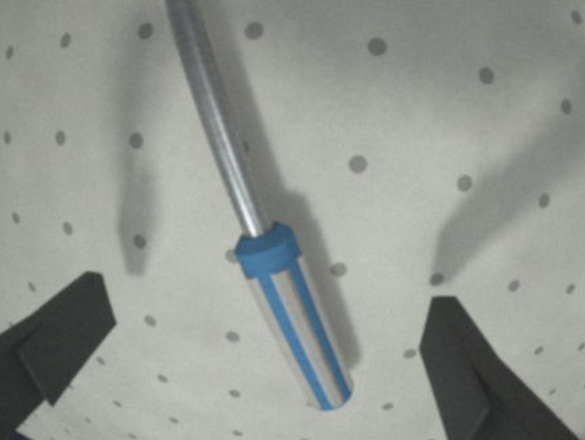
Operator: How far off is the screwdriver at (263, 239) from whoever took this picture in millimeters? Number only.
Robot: 87
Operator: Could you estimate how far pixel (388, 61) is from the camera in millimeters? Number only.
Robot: 83
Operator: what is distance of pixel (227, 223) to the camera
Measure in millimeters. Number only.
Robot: 104
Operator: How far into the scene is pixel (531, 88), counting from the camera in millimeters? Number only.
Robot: 80
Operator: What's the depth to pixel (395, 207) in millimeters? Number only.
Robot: 98
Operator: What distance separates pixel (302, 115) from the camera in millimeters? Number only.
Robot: 90
